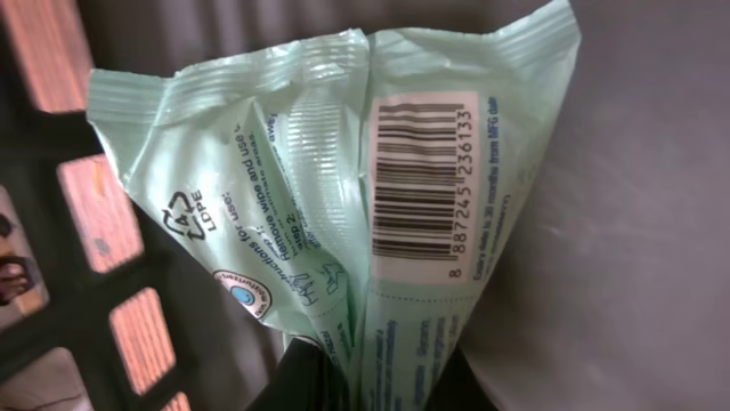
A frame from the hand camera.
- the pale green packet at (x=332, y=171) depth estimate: 0.072 metres.
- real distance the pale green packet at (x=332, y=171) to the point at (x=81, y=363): 0.068 metres.
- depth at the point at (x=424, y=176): 0.068 metres.
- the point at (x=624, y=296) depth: 0.092 metres.
